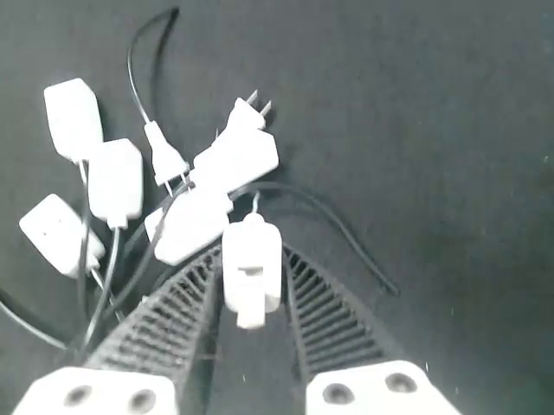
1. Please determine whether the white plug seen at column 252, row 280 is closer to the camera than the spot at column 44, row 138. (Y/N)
Y
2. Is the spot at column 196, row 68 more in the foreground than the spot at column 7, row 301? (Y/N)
N
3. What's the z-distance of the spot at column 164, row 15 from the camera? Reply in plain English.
As far as I can tell, the spot at column 164, row 15 is 30.3 centimeters from the camera.
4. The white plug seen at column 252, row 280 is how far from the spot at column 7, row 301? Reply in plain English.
As the crow flies, the spot at column 7, row 301 to the white plug seen at column 252, row 280 is 21.2 centimeters.
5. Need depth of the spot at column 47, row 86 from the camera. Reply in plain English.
The depth at the spot at column 47, row 86 is 28.7 centimeters.
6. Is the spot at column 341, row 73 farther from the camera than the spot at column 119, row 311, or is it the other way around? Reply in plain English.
Of the spot at column 341, row 73 and the spot at column 119, row 311, the more distant from the viewpoint is the spot at column 341, row 73.
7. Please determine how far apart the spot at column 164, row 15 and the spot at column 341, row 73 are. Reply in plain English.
The estimated distance from the spot at column 341, row 73 to the spot at column 164, row 15 is 14.5 centimeters.
